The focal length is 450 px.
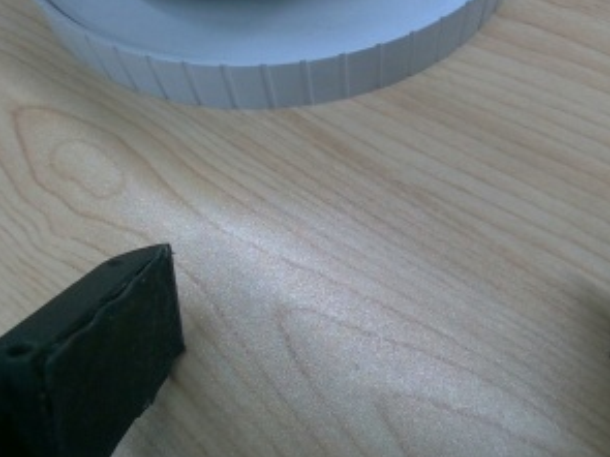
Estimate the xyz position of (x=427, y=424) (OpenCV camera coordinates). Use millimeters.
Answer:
(24, 38, 85)

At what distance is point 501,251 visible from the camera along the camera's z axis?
0.100 metres

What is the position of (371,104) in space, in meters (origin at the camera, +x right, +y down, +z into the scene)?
(0.019, -0.035, 0.124)

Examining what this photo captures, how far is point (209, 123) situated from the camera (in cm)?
12.7

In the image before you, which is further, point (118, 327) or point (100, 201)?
point (100, 201)

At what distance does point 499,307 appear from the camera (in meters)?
0.094

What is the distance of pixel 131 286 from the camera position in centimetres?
7.4

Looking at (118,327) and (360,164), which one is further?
(360,164)

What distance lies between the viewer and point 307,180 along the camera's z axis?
0.115 metres

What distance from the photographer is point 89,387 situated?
2.53 inches

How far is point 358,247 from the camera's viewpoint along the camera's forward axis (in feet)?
0.343

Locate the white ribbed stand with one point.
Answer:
(273,46)

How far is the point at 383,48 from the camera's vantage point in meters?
0.116

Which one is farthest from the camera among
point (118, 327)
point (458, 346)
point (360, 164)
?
point (360, 164)

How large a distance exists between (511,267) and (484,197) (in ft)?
0.063

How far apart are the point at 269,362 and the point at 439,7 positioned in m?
0.103

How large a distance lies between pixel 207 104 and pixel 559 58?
104 millimetres
